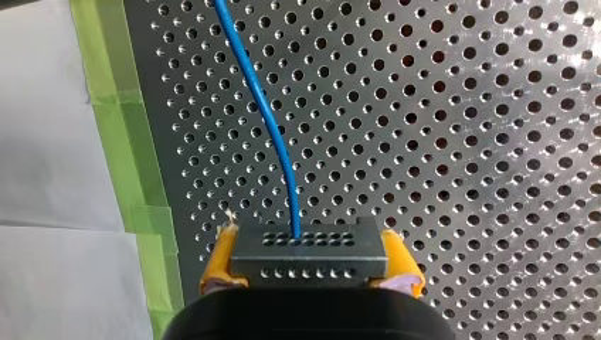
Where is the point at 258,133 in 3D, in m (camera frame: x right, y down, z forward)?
(-0.035, -0.039, 0.346)

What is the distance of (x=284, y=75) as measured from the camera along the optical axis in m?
0.323

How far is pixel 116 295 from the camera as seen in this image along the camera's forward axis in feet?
1.415

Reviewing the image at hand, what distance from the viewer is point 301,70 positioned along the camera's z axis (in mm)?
319

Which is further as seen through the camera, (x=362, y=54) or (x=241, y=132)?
(x=241, y=132)

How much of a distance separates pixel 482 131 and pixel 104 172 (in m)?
0.320

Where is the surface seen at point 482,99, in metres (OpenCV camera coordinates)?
(0.124, -0.057, 0.295)

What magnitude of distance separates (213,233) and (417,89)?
0.209m

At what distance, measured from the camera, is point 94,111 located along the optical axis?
0.373 meters

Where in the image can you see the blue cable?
[274, 139]

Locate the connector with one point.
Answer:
(309, 248)

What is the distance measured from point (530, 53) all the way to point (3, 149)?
460mm

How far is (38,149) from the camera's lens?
0.401 metres

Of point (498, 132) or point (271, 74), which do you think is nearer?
point (498, 132)

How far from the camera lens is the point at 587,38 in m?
0.270

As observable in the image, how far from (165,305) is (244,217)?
0.132m

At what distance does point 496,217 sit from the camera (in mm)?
317

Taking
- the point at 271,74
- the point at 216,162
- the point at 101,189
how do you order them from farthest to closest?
the point at 101,189 → the point at 216,162 → the point at 271,74

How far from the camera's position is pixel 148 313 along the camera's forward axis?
427 mm
